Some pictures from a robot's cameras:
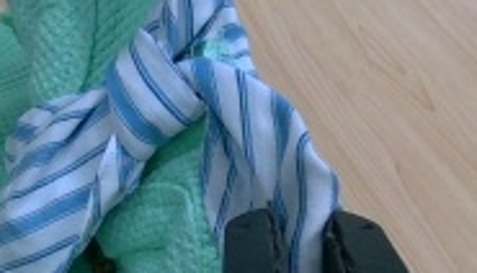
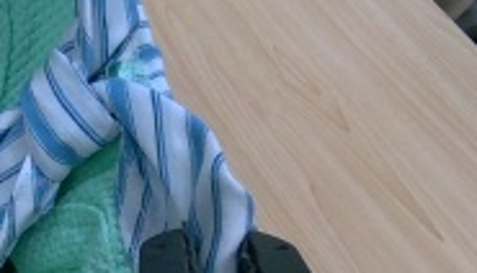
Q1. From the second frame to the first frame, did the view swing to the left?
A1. Yes

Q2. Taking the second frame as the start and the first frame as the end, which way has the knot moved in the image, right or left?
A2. Right

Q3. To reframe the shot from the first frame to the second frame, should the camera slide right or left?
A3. Right

